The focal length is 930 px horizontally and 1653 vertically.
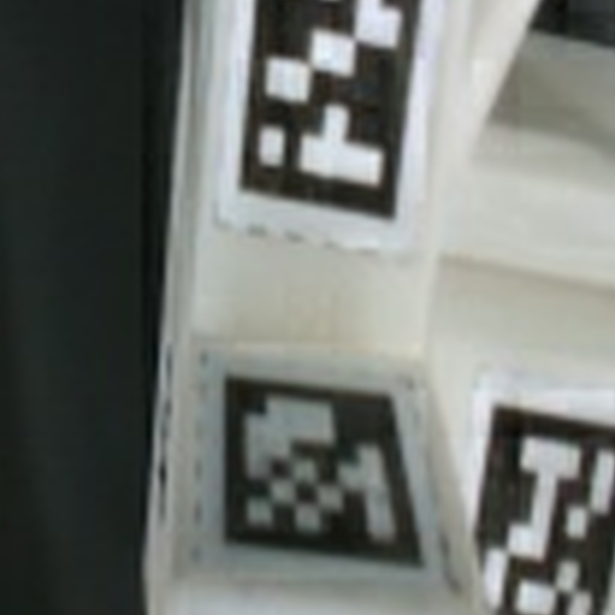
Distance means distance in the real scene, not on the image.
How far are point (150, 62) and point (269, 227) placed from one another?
102 mm

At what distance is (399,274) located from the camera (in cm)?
11.9

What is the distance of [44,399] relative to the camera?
0.226m

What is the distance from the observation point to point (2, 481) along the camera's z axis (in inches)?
9.06

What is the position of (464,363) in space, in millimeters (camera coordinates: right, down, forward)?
(20, 4, 125)

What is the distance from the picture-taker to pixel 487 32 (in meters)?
0.123

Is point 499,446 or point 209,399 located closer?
point 209,399

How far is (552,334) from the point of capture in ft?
0.422

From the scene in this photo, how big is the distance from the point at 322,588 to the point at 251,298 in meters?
0.032

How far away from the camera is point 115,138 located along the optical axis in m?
0.213

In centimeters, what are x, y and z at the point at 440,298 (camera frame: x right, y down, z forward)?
(1.8, -0.1, 12.8)

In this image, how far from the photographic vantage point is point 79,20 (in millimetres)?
205

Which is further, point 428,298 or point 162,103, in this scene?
point 162,103

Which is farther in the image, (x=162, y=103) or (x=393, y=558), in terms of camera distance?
(x=162, y=103)

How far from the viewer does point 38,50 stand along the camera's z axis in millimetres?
205

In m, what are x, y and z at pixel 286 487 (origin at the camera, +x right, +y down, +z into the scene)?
(-0.002, 0.011, 0.098)

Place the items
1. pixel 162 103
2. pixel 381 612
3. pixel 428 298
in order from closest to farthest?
1. pixel 381 612
2. pixel 428 298
3. pixel 162 103

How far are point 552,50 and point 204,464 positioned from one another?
133mm

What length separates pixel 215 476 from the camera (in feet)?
0.320

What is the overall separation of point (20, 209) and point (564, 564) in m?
0.134

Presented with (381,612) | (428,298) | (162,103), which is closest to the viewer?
(381,612)
